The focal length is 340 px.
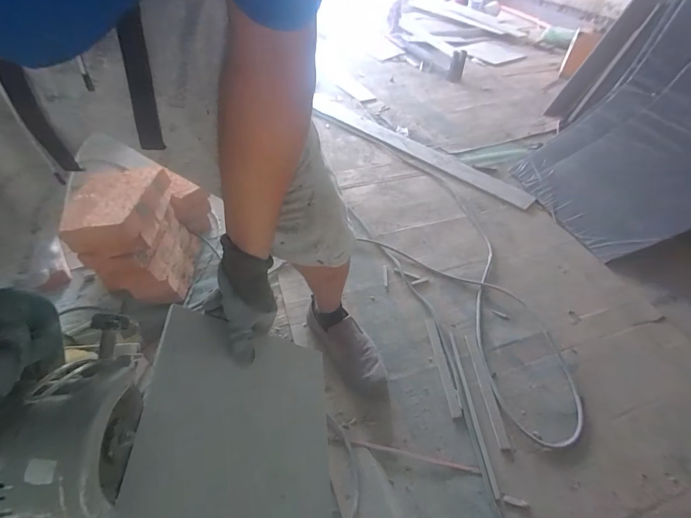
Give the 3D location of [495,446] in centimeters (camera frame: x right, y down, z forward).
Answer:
(30.8, 38.3, 69.4)

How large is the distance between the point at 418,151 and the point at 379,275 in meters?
0.726

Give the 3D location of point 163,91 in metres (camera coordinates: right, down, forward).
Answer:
(-0.202, -0.185, 0.375)

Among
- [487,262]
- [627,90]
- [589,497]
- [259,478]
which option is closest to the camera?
[259,478]

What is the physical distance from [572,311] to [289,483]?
0.819m

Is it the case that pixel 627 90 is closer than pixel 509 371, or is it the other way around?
pixel 509 371

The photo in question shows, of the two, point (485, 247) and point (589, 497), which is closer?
point (589, 497)

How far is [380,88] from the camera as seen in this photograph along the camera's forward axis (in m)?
1.869

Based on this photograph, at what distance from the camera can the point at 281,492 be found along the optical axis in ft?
1.605

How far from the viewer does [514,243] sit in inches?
42.54

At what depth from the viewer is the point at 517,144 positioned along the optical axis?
155.1 cm

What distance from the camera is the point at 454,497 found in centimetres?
63.4

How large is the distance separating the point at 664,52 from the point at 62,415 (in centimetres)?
163.6

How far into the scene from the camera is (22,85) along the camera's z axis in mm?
349

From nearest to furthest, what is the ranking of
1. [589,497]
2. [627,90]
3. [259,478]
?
[259,478], [589,497], [627,90]

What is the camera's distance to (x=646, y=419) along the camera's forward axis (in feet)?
2.500

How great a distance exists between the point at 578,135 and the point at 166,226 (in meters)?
1.494

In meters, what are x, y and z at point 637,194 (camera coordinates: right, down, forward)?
(1.025, -0.227, 1.189)

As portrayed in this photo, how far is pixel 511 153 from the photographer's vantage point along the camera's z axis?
143.4cm

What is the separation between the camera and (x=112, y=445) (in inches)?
11.08

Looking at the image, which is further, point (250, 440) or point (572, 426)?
point (572, 426)

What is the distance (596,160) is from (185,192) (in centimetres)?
148.5

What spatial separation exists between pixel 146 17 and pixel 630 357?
114.9cm
